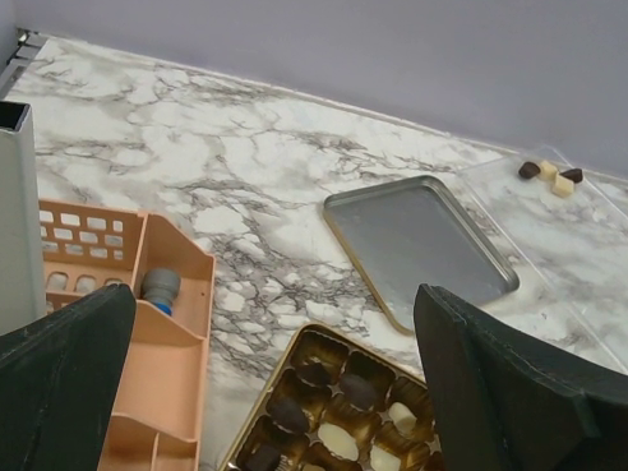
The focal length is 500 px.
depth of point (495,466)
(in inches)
3.6 inches

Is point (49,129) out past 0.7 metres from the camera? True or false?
false

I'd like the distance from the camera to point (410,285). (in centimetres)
54.8 centimetres

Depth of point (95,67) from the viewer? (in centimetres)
62.6 centimetres

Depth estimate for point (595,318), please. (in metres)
0.601 metres

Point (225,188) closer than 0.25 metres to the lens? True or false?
false

